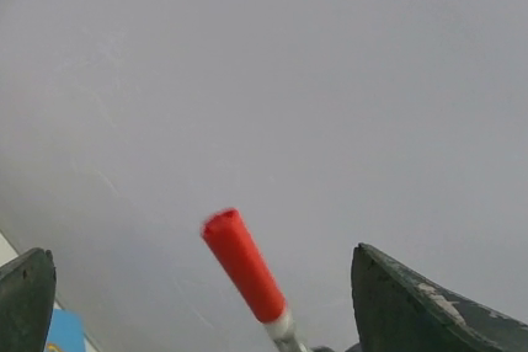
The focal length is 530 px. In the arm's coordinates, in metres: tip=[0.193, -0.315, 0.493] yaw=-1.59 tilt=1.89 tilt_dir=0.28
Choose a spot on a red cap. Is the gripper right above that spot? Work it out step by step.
Red cap: pixel (227, 234)
Spot straight below the gripper: (201, 259)
Error right in the picture: about 0.000 m
Error up in the picture: about -0.001 m
Picture right, in the arm's axes = (cos(yaw), sin(yaw)) = (cos(-1.59), sin(-1.59)) = (-0.019, -1.000)
Picture up, in the arm's axes = (-sin(yaw), cos(yaw)) = (1.000, -0.019)
Move = error right * picture right + error up * picture up = 0.000 * (-0.019, -1.000) + (-0.001) * (1.000, -0.019) = (-0.001, 0.000) m
Target = tip + move = (0.193, -0.315) + (-0.001, 0.000) = (0.192, -0.315) m
Length of the move = sqrt((-0.001)^2 + 0.000^2) = 0.001 m
Lined up (within 0.02 m)? 0.001 < 0.02, so yes
